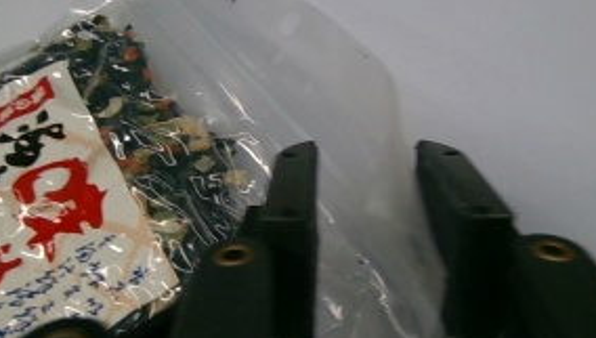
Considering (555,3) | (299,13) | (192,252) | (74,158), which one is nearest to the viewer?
(192,252)

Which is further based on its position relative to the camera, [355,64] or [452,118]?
[355,64]

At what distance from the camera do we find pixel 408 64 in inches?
5.93

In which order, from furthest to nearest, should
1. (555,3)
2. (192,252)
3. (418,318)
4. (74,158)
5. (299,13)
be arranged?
1. (299,13)
2. (555,3)
3. (74,158)
4. (192,252)
5. (418,318)

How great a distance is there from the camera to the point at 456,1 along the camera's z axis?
16.3 cm

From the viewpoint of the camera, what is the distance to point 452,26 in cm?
15.6

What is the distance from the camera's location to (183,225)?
0.372ft

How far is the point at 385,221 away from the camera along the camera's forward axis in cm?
9.8

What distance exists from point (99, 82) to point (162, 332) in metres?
0.107

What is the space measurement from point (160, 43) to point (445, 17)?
0.350ft

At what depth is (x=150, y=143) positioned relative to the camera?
0.130 metres

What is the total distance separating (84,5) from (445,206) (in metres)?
0.196

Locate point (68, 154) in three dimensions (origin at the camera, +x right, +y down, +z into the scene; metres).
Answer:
(-0.064, -0.004, 0.132)

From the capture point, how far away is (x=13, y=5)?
0.739 feet

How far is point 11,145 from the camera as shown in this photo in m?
0.138

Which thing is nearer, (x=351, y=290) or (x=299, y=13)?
(x=351, y=290)

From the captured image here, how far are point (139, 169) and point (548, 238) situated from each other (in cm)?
10.0

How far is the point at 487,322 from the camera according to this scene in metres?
0.075

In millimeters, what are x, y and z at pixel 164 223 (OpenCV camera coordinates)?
(-32, 13, 115)

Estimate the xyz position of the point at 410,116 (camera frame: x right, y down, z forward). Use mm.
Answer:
(35, -16, 138)

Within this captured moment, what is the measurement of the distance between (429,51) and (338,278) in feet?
0.305

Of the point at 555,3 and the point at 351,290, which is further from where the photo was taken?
the point at 555,3

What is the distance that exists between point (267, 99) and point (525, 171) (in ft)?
0.265
